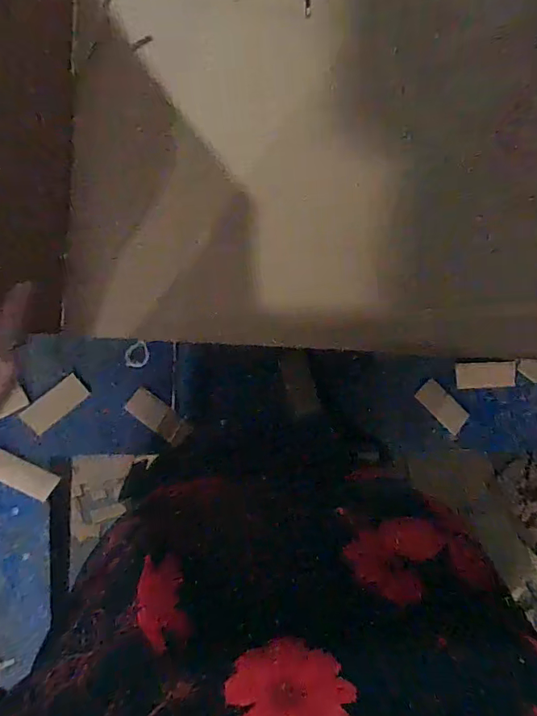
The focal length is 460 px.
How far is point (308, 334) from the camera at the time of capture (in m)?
0.593

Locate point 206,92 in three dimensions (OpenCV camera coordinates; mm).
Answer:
(-59, -250, 432)

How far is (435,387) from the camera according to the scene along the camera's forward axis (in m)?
0.617

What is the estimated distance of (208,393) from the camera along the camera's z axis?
1.924ft

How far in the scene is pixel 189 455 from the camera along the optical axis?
0.586 metres

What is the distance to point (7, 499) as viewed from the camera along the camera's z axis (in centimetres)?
56.6

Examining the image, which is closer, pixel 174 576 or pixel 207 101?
pixel 174 576

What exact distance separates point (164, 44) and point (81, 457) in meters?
0.464

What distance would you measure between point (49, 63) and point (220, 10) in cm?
16.0

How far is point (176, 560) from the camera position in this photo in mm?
259

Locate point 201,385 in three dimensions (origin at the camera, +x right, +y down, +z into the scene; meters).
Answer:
(-0.086, 0.036, 0.587)

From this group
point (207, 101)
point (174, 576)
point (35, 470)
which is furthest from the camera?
point (35, 470)

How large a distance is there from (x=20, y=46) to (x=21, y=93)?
0.039m

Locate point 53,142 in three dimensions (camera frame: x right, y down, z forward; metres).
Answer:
(-0.165, -0.166, 0.353)

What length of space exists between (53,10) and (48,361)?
14.09 inches

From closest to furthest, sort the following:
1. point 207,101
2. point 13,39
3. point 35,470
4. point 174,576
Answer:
point 174,576 < point 13,39 < point 207,101 < point 35,470

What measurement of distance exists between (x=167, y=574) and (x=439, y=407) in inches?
17.87

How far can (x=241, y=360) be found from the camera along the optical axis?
580 millimetres

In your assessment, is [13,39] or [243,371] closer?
[13,39]

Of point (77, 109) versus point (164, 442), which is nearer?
point (77, 109)

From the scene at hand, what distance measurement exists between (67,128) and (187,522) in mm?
310

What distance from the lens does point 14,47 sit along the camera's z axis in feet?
1.134

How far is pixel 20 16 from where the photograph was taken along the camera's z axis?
351mm
